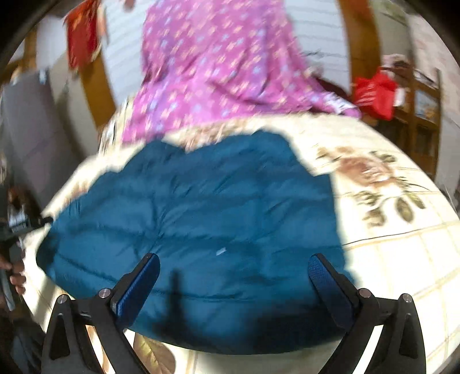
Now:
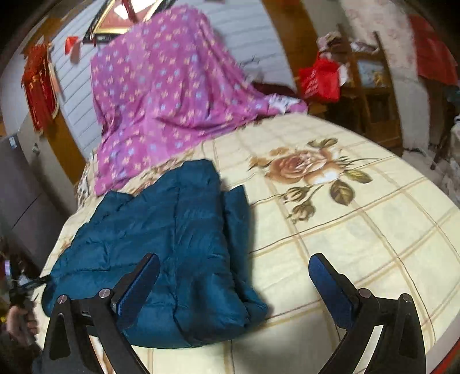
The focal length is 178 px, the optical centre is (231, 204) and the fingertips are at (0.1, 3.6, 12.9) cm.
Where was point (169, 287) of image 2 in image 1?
[262, 277]
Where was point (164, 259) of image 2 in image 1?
[251, 238]
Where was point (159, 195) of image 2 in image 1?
[229, 157]
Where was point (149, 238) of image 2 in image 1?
[231, 206]
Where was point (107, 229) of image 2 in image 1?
[159, 180]
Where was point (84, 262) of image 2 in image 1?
[116, 218]
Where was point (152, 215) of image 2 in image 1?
[230, 178]
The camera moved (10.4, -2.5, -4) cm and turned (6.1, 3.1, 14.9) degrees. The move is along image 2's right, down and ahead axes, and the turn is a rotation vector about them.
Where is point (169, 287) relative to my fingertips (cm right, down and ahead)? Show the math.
Same point in image 1: (262, 277)
Lens distortion: too large to triangulate
Depth ≈ 16.1 cm
Right of the camera ≈ -6.4 cm
Down from the camera ≈ 8.6 cm
Offset = (right, down, depth) − fingertips = (-6.4, 8.6, 16.1) − (0.1, 3.6, 12.9) = (-6.5, 5.0, 3.2) cm
If I closed now, would that point be between the fingertips? no
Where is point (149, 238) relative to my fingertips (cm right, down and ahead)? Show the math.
Same point in image 1: (231, 206)
Lens distortion: too large to triangulate
Depth ≈ 22.0 cm
Right of the camera ≈ -11.0 cm
Down from the camera ≈ 4.7 cm
Offset = (right, down, depth) − fingertips = (-11.0, 4.7, 22.0) − (0.1, 3.6, 12.9) = (-11.1, 1.1, 9.1) cm
If I closed now, would that point be between the fingertips? no
